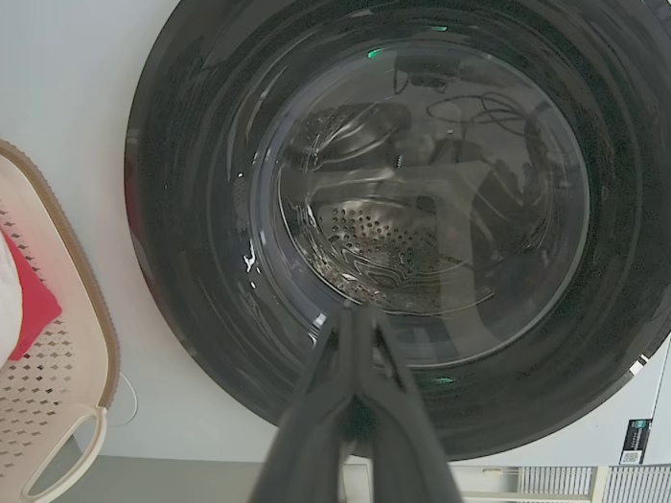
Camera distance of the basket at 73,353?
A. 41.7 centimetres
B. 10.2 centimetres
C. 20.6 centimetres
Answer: A
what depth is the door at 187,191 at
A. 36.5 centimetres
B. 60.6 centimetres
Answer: A
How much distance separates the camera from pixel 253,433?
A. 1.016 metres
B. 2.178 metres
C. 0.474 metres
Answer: C
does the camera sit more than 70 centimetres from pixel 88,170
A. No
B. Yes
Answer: A
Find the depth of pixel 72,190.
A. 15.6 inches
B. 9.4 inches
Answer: A
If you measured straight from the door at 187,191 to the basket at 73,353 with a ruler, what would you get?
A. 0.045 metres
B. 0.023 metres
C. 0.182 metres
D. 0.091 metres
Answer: C
